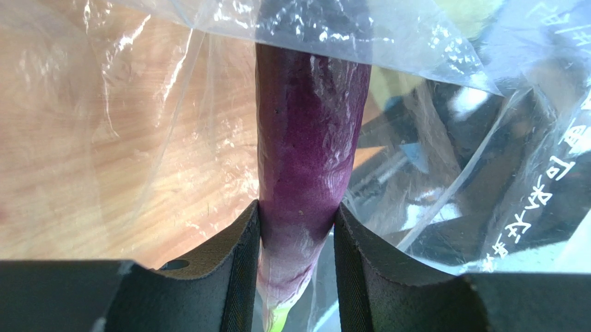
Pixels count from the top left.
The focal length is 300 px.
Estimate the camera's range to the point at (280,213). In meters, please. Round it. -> It's 0.12 meters away.
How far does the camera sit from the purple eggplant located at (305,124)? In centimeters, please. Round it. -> It's 10 centimeters away.
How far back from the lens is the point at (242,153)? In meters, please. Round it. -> Looks like 0.26 meters.
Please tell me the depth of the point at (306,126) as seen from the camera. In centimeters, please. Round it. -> 10 centimeters from the camera.
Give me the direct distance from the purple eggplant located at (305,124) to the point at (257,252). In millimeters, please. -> 52 millimeters
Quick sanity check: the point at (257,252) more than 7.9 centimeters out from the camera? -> Yes.
